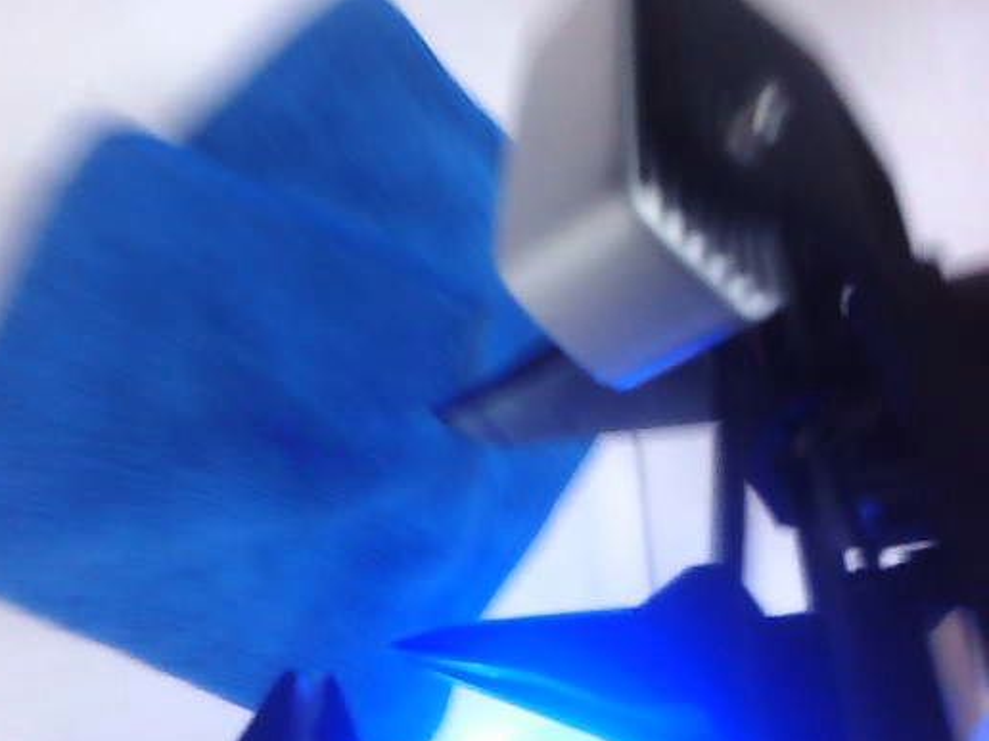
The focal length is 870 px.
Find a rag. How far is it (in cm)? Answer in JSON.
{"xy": [206, 452], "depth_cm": 21.9}
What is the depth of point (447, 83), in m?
0.271
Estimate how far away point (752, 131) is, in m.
0.103
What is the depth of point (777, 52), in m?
0.108
